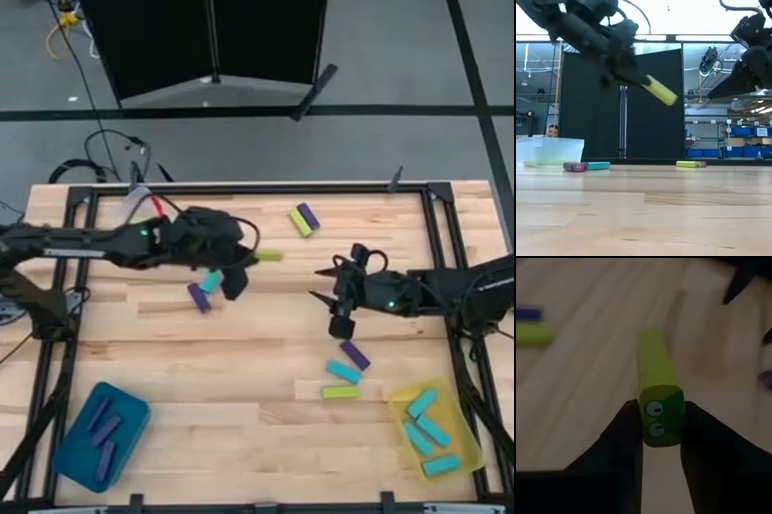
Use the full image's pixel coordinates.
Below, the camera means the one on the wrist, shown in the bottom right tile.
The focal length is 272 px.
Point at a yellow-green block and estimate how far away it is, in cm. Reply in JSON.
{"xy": [659, 383], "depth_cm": 9.1}
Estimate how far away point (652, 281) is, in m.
0.428
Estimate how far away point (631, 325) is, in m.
0.366
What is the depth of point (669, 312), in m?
0.394
